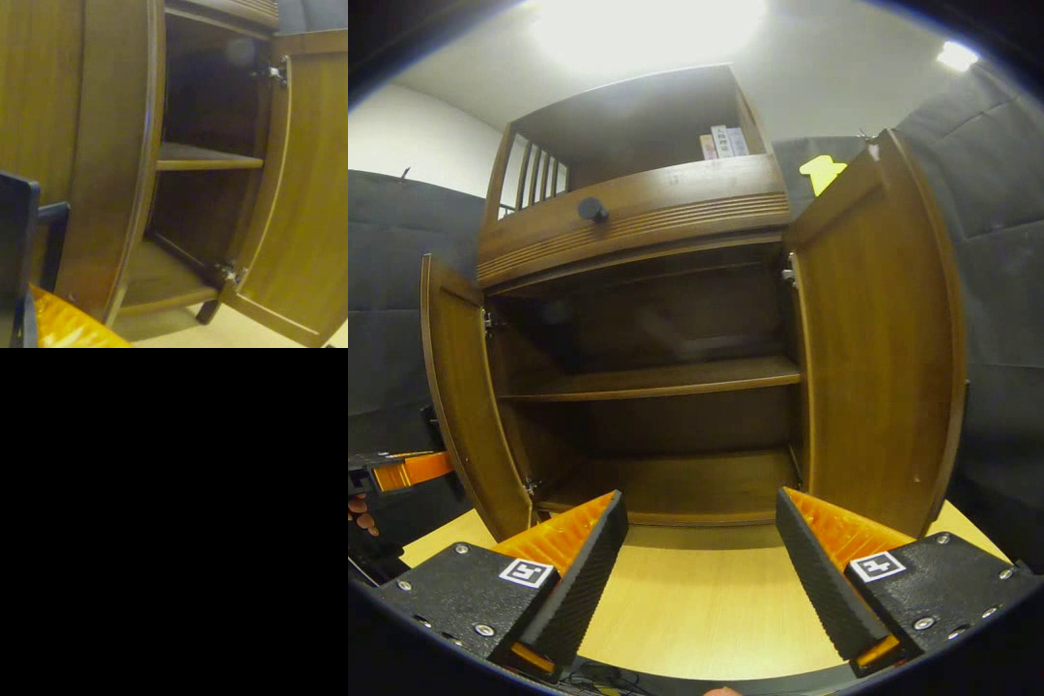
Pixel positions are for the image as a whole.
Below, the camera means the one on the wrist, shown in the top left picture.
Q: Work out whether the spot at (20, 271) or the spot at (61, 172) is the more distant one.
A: the spot at (61, 172)
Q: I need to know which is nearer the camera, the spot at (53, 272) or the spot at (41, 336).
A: the spot at (41, 336)
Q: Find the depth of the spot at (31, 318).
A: 0.099 m
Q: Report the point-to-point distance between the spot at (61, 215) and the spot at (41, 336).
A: 0.063 m
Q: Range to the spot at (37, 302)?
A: 0.114 m
